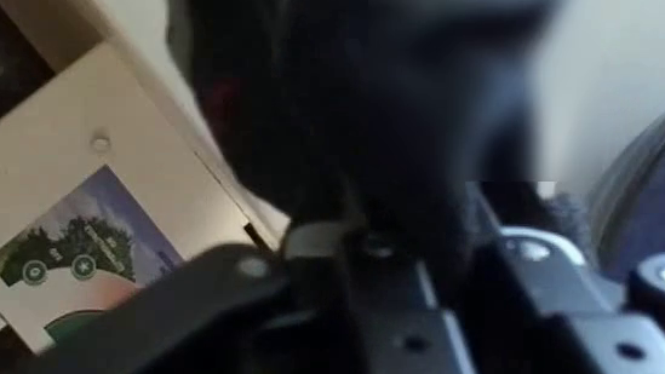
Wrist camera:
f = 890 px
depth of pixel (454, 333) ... 0.10 m
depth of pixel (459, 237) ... 0.13 m
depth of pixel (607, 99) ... 0.33 m
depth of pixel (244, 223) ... 0.47 m
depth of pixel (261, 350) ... 0.12 m
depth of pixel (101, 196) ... 0.44 m
